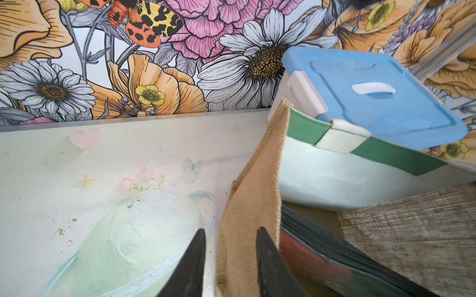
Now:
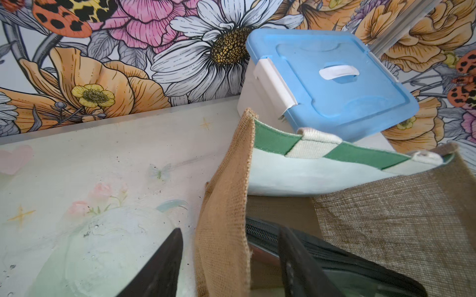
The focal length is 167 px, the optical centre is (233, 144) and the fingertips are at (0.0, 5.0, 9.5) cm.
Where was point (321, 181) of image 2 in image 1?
[350, 186]
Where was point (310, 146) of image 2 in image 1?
[339, 136]
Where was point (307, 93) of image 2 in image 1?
[339, 103]
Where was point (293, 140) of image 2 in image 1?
[323, 129]
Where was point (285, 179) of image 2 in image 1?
[313, 178]
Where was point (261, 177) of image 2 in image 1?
[290, 172]
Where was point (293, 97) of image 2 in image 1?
[325, 105]
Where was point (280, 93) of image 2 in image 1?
[312, 101]
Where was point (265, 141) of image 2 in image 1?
[297, 129]
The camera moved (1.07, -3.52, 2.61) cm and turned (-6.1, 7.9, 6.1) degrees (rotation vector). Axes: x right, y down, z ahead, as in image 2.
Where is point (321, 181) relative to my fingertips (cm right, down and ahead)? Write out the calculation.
Match in image 1: (350, 186)
Lens distortion: small
Corrected for the turn = (350, 186) rotated by (6.1, -7.9, -6.1) degrees = (319, 155)
Disparity in y = 155 - 181 = -26 px
Pixels from centre = 155 - 144 = 11 px
Depth = (focal length × move down - pixels from centre × move ahead) / disparity = (167 × (-3.52) - 11 × 2.61) / (-26) = (-587.84 - 28.71) / (-26) = -616.55 / (-26) = 23.7 cm
Right of the camera ≈ 12.5 cm
Down from the camera ≈ 4.9 cm
From the fingertips = (right, down, depth) - fingertips = (12.5, 4.9, 23.7) - (0.0, 5.0, 9.5) = (12.5, -0.1, 14.2) cm
Would the fingertips close on that exact spot? no
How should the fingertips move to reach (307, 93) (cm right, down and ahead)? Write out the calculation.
Match in image 1: (339, 103)
Lens distortion: small
Corrected for the turn = (339, 103) rotated by (6.1, -7.9, -6.1) degrees = (307, 78)
Disparity in y = 78 - 93 = -15 px
Pixels from centre = 78 - 144 = -66 px
Depth = (focal length × move down - pixels from centre × move ahead) / disparity = (167 × (-3.52) - (-66) × 2.61) / (-15) = (-587.84 - (-172.26)) / (-15) = -415.58 / (-15) = 27.7 cm
Right of the camera ≈ 12.4 cm
Down from the camera ≈ -7.9 cm
From the fingertips = (right, down, depth) - fingertips = (12.4, -7.9, 27.7) - (0.0, 5.0, 9.5) = (12.4, -12.9, 18.2) cm
Would the fingertips close on that exact spot? no
